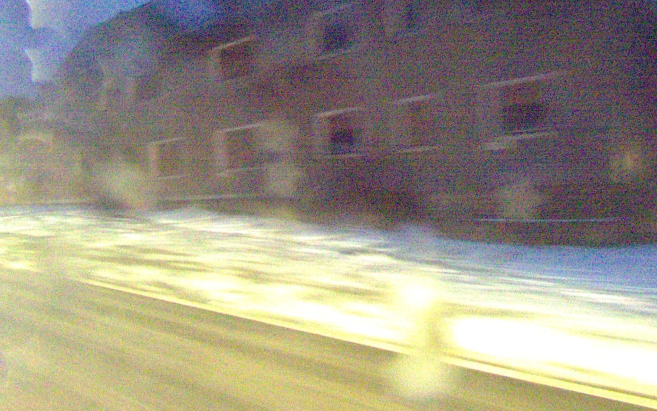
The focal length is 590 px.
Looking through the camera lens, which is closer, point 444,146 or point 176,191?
point 444,146

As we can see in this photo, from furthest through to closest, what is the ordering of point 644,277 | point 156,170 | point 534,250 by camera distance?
point 156,170
point 534,250
point 644,277

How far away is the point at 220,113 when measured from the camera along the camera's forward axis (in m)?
19.9

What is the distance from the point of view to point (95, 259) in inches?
420

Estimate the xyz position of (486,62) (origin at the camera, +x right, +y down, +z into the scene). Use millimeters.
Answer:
(3693, -3258, 13665)

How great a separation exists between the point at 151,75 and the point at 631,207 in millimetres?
17574

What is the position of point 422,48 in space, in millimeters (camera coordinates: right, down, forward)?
(2386, -3848, 14744)

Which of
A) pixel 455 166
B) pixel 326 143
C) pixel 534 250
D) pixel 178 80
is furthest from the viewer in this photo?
pixel 178 80

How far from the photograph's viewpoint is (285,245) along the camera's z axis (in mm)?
11622

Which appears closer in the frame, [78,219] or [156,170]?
[78,219]

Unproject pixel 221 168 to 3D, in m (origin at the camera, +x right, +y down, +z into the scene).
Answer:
(-3.70, -1.26, 20.23)

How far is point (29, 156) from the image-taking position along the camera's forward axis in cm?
2999

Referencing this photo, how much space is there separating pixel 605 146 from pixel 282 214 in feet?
27.2

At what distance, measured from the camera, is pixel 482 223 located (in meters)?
12.6

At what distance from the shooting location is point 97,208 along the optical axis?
23091 millimetres

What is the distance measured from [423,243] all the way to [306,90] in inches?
289

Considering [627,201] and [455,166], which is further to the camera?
[455,166]

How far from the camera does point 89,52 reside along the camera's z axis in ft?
103

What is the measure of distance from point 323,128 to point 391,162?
8.58ft

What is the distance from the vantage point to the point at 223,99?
1975cm

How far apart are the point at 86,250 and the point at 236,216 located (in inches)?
206

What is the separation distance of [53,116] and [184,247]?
19480mm

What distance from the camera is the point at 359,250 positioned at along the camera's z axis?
36.7 ft
